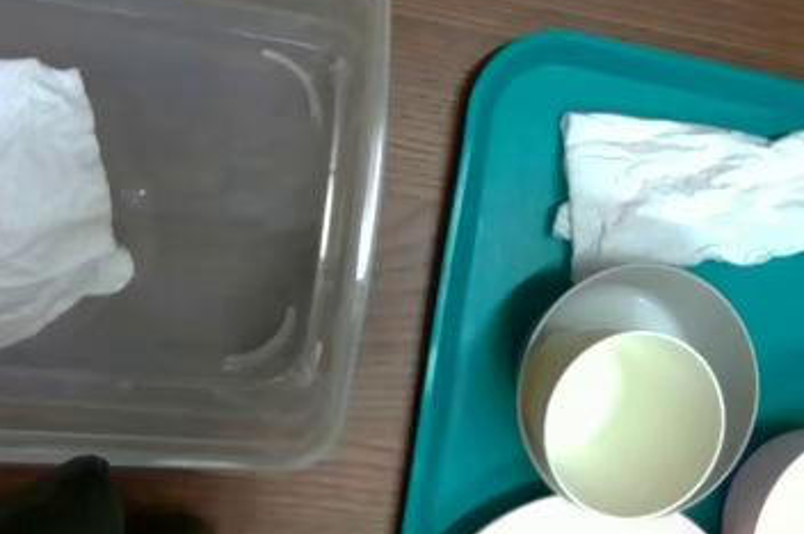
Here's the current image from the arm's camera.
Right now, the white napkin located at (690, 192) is 31.6 centimetres from the gripper tips.
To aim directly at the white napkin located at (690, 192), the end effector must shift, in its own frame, down.
